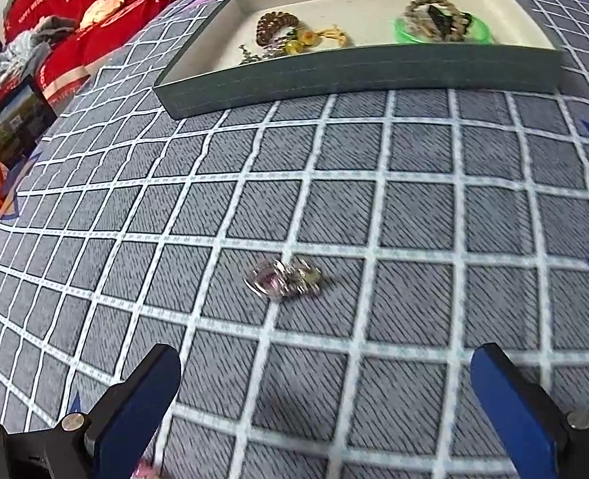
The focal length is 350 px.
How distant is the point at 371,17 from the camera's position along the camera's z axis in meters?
0.260

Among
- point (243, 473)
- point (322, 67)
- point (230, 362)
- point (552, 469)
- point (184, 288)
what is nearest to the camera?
point (552, 469)

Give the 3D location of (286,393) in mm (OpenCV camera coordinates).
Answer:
(-4, 60, 125)

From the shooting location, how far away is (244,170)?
193mm

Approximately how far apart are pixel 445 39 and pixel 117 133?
275 millimetres

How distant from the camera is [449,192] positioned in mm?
150

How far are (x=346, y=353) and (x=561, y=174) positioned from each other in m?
0.141

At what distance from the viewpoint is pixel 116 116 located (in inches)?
11.68

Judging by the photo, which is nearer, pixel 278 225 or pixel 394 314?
pixel 394 314

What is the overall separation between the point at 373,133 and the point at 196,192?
0.107m

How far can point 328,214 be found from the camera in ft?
0.532

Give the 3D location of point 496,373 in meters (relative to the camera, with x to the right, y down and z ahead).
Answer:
(0.058, 0.039, 0.082)

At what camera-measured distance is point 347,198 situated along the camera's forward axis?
0.164 meters

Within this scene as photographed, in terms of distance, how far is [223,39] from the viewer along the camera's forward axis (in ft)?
0.990

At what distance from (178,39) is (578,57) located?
0.433m

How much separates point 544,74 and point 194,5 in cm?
51.5

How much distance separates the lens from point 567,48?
0.614 feet

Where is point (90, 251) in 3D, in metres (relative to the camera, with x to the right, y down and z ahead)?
(-0.137, 0.007, 0.203)

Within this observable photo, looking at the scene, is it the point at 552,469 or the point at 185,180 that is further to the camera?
the point at 185,180

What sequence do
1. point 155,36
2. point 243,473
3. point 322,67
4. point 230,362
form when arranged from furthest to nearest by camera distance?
point 155,36 → point 322,67 → point 230,362 → point 243,473

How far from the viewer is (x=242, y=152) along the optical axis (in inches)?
7.96

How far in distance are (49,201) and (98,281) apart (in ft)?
0.465

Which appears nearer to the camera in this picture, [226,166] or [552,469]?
[552,469]
